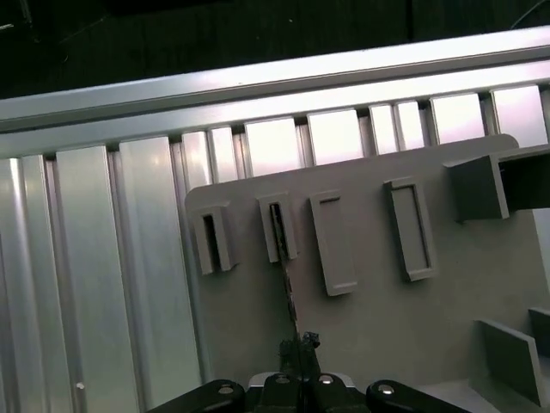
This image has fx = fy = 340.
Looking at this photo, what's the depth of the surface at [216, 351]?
roughly 202 millimeters
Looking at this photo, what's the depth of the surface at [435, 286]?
roughly 204 millimeters
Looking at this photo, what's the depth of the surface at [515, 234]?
roughly 206 millimeters
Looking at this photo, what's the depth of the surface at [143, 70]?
roughly 1045 millimeters
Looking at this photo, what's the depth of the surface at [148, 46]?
roughly 1049 millimeters
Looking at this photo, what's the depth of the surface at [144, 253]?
roughly 208 millimeters
